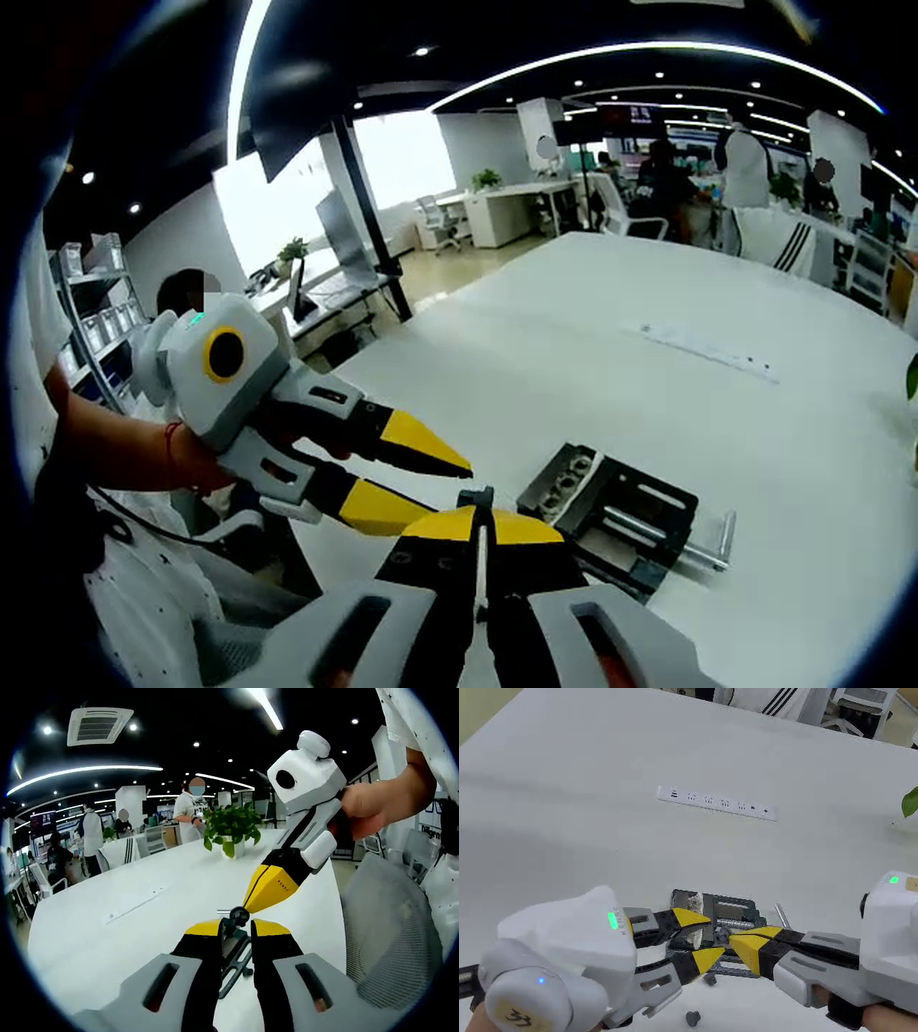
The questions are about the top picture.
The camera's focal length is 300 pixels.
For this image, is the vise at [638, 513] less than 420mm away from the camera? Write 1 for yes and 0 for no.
1
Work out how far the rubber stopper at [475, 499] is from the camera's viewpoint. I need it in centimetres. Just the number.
12.0
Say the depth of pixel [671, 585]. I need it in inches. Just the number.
6.6
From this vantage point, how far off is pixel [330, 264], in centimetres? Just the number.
193.9
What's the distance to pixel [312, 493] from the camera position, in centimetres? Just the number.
11.8
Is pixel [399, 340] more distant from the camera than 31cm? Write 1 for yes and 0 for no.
1
